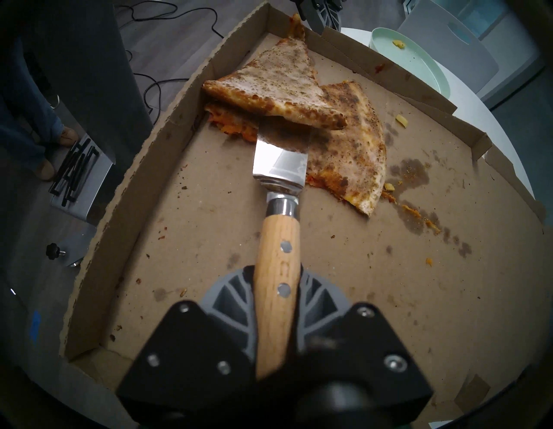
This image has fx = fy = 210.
The straight-line distance between the pizza slice at (278, 87) and the spatula at (279, 158) is 3.4 inches.
The depth of the pizza slice at (278, 87) is 7.7 inches.
Looking at the point at (398, 112) and the spatula at (279, 158), what sits nearer the lens is the spatula at (279, 158).
The point at (324, 312) sits 3.2 inches from the camera.
The point at (170, 62) and the point at (245, 198) differ in depth, and the closer of them is the point at (245, 198).
A straight line from the point at (360, 247) to the point at (398, 112) would be 8.6 inches long.
The segment joining the point at (324, 312) and the point at (166, 232) has a length of 5.6 inches.
